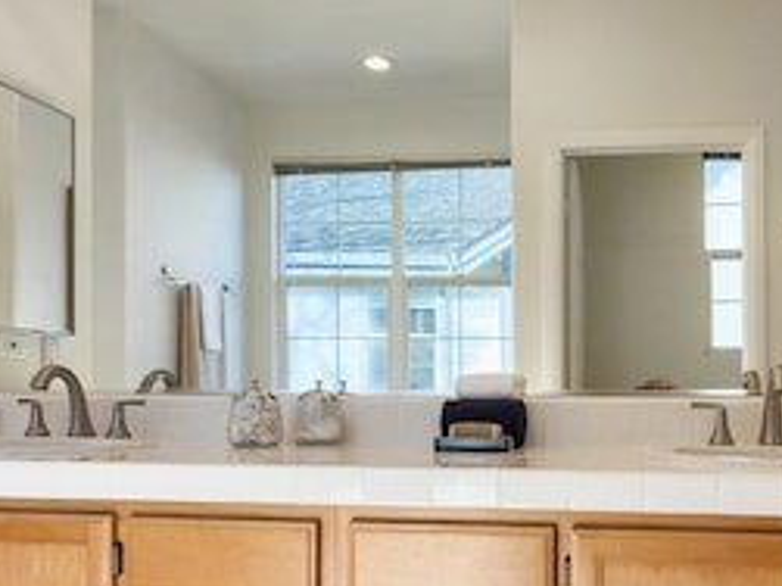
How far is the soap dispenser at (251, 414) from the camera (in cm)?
220.9
